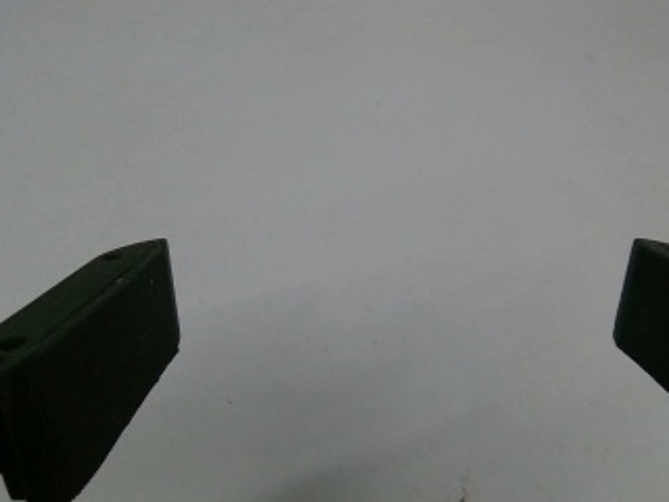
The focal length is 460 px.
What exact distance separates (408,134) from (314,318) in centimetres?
11.6

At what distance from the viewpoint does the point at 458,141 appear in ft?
0.76

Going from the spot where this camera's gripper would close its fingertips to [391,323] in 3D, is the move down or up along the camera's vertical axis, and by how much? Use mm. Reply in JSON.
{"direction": "down", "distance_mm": 25}

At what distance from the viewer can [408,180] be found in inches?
8.34

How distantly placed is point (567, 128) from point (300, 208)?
0.524 ft

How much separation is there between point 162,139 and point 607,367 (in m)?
0.21

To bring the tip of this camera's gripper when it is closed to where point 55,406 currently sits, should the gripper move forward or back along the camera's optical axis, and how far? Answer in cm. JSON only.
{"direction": "back", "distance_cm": 4.9}

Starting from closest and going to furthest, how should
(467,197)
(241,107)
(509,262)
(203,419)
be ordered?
(203,419)
(509,262)
(467,197)
(241,107)

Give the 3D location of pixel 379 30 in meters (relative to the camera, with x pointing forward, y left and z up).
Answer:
(0.294, -0.030, 0.144)

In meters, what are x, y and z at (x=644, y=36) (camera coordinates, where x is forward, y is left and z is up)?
(0.317, -0.229, 0.159)

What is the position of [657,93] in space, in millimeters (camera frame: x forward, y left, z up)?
(273, -205, 101)

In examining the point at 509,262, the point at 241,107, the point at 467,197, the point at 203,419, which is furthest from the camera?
the point at 241,107

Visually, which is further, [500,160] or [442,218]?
[500,160]

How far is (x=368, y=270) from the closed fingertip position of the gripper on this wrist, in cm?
7.0

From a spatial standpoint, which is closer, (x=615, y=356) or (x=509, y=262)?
(x=615, y=356)

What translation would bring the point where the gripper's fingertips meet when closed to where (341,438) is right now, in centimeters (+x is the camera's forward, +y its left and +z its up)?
(3.2, 1.5, -5.7)

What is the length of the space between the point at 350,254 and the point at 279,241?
1.15 inches

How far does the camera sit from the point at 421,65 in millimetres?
271

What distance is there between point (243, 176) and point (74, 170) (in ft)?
0.24

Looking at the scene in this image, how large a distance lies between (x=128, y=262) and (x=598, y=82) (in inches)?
11.82

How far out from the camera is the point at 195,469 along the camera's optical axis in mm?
136

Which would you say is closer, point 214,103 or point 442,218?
point 442,218

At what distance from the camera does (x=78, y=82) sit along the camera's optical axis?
24.1 cm

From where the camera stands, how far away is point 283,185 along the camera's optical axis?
0.673ft

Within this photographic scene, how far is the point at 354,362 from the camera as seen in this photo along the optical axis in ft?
0.52

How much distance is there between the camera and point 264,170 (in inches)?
8.27

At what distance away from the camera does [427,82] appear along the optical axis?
0.858ft
